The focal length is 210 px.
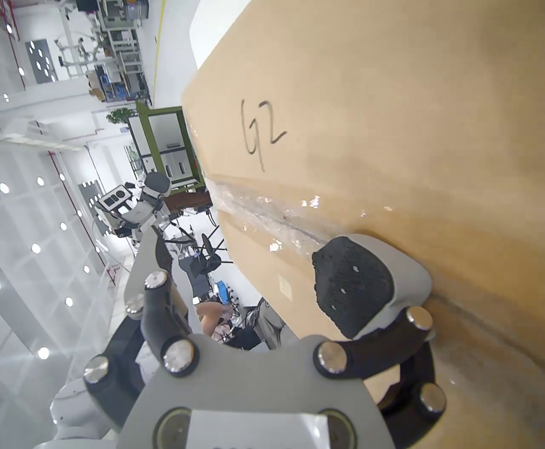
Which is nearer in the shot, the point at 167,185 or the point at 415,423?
the point at 415,423

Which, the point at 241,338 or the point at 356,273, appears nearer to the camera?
the point at 356,273

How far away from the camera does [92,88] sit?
13.541 ft

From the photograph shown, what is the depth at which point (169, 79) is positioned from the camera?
3074mm

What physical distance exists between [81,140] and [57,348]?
4869mm

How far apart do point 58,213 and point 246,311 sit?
640.4 cm

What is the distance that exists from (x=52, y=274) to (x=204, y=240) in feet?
12.92

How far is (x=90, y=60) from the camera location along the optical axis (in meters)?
3.92

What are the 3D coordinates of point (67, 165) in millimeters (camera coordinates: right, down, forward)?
(-5391, -1420, 5200)

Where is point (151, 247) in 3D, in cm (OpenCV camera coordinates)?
(-5.7, 1.5, 10.1)

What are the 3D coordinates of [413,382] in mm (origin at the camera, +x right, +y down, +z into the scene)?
(51, 57, 63)

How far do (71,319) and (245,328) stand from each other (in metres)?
5.53

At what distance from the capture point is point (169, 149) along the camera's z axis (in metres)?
1.74

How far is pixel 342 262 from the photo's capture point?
8.7 centimetres

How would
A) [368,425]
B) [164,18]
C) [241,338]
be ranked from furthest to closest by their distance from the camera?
1. [164,18]
2. [241,338]
3. [368,425]

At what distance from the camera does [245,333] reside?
3.280ft

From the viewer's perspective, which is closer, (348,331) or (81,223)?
(348,331)

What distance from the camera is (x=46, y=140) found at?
4.44 metres

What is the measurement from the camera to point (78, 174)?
535.3 cm

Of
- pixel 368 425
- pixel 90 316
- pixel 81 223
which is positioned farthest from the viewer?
pixel 81 223

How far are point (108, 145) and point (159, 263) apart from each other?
22.497ft

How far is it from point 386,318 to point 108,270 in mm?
7675

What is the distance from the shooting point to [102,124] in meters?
4.94
